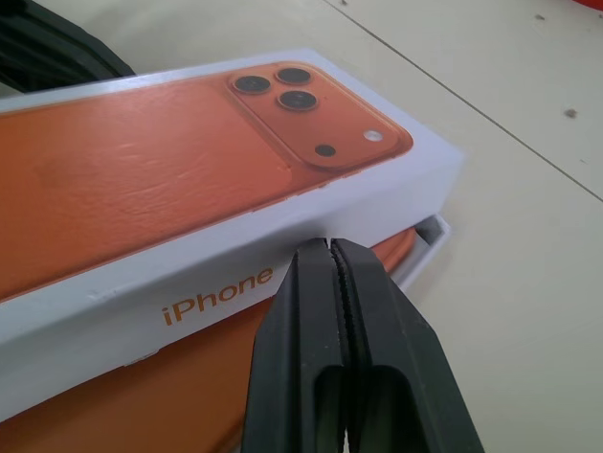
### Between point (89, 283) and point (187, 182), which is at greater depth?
Point (187, 182).

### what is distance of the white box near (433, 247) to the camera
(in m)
0.150 meters.

